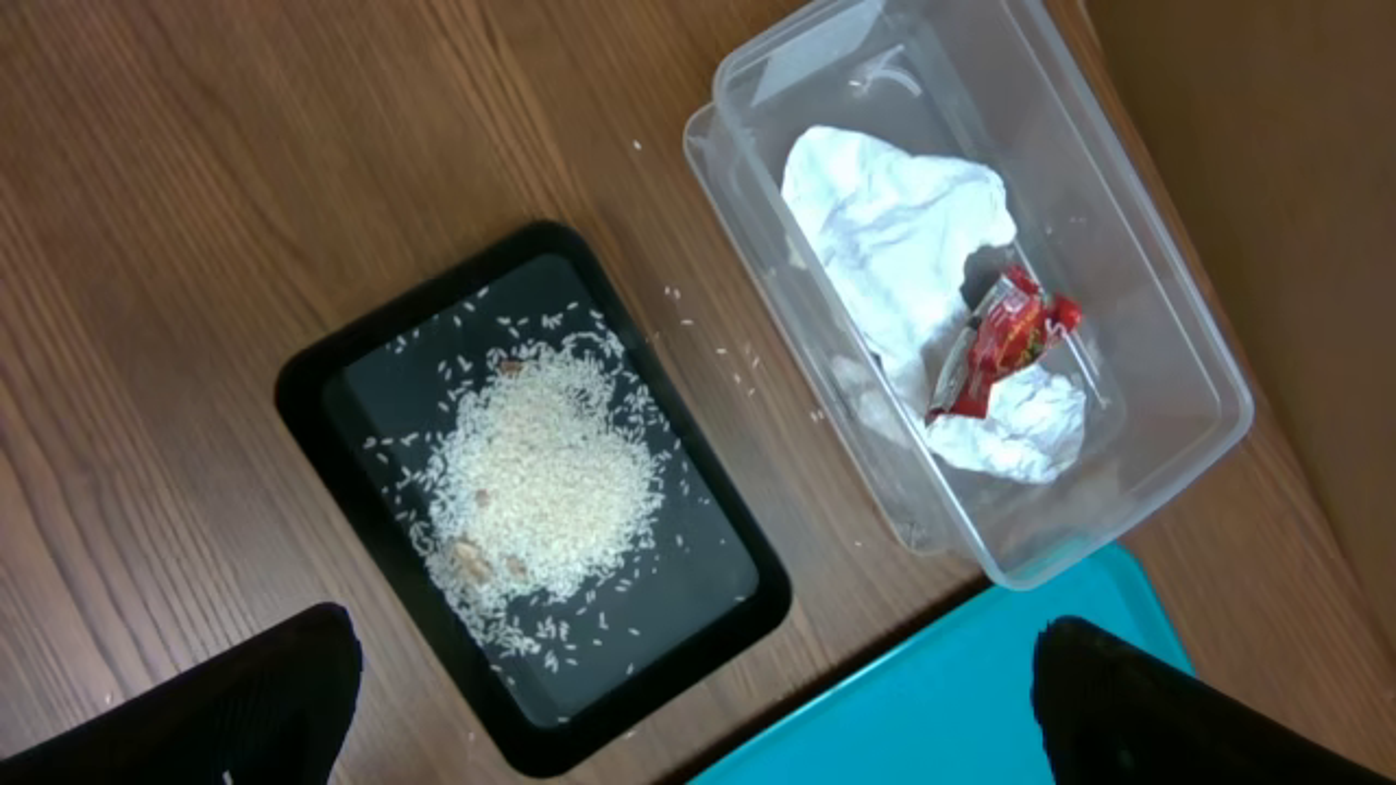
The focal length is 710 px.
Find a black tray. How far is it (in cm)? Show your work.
Pixel: (360, 389)
Edges: (409, 292), (669, 698)
Size in pixels = sqrt((669 - 409)^2 + (698 - 292)^2) = 482 px
Real size ≈ 28.9 cm
Distance = focal length * real size / size in pixels = 710 * 28.9 / 482 = 42.6 cm
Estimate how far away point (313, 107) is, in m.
0.41
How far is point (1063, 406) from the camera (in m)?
0.46
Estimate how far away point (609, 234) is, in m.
0.44
